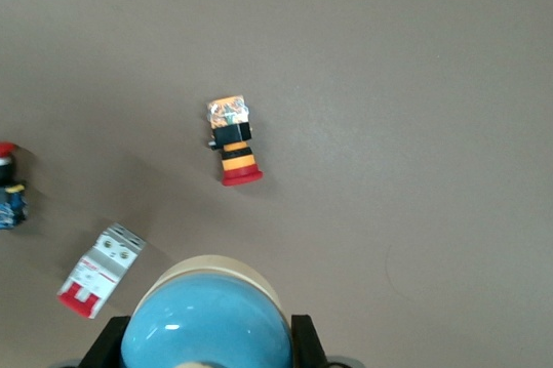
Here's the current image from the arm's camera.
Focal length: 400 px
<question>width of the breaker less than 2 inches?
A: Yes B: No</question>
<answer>A</answer>
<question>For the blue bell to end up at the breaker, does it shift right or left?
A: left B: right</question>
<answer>A</answer>
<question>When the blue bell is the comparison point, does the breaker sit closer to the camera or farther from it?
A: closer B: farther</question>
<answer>B</answer>
